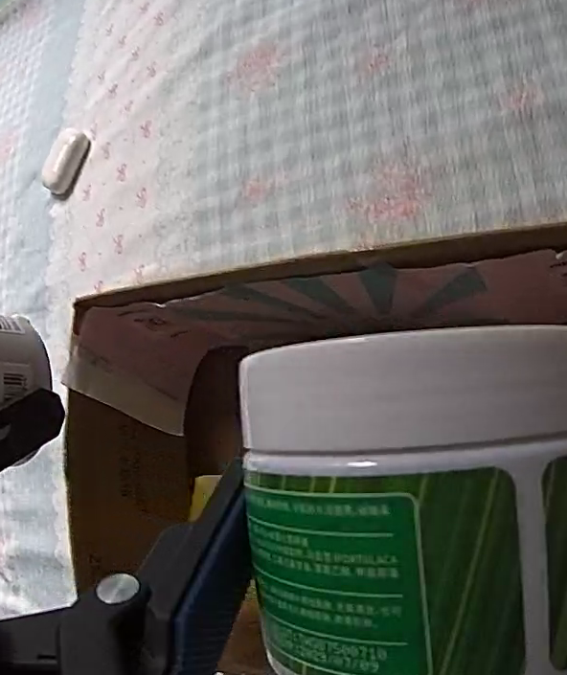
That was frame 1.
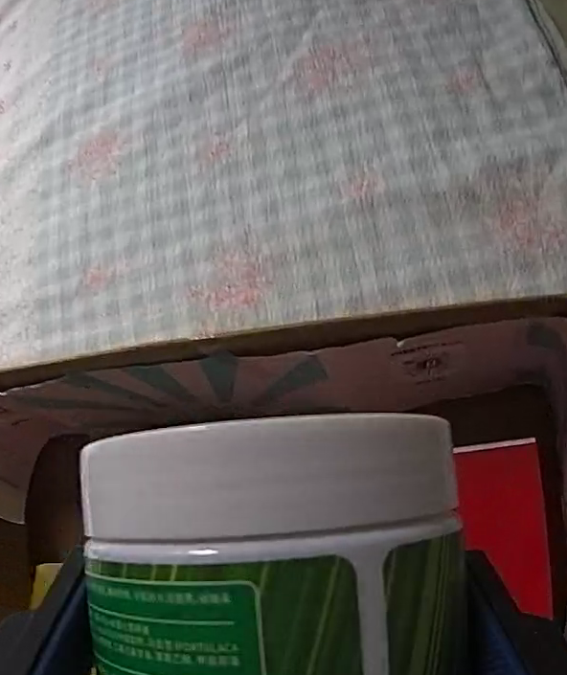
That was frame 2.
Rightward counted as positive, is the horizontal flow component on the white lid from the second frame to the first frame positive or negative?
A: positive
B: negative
A
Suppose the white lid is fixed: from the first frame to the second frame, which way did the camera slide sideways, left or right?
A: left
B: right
B
